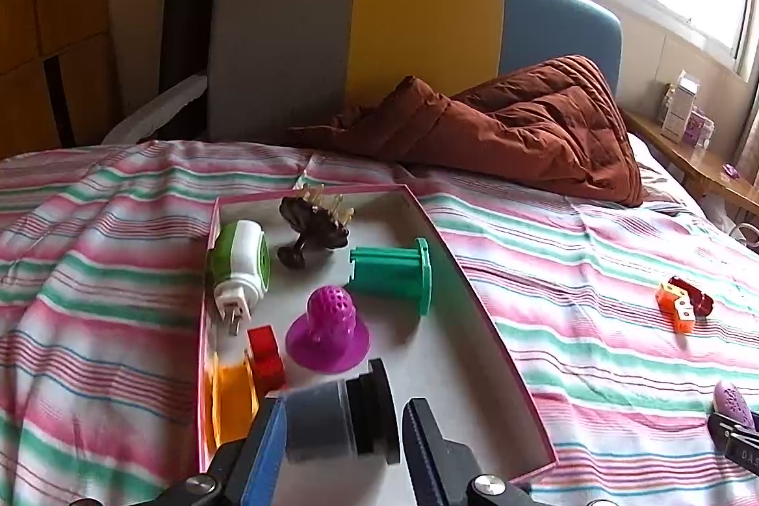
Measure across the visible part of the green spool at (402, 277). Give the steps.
True span ~ 6.2 cm
Endpoints: (349, 277), (432, 277)
Apparent span = 432 - 349 = 83 px
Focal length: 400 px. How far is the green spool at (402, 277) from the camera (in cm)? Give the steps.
Distance from the camera = focal length * true span / apparent span = 400 * 6.2 / 83 = 29.9 cm
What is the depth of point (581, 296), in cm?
33.4
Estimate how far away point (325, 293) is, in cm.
24.9
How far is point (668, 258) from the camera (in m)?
0.414
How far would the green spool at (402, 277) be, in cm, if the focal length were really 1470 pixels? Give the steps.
Distance from the camera = focal length * true span / apparent span = 1470 * 6.2 / 83 = 109.8 cm
